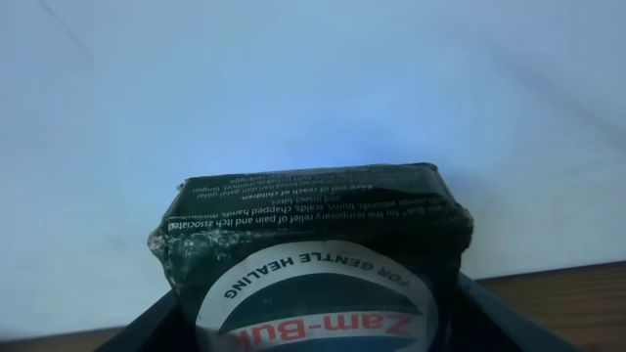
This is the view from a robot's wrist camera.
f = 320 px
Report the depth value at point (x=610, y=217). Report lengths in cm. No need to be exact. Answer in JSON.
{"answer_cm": 25}
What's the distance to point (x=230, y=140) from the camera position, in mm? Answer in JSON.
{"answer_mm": 196}
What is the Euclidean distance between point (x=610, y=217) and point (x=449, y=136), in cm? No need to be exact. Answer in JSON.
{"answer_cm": 18}
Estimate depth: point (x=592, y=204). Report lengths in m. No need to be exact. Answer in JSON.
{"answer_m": 0.24}
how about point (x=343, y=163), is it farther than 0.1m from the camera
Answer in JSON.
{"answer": true}
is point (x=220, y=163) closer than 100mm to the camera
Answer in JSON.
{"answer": false}
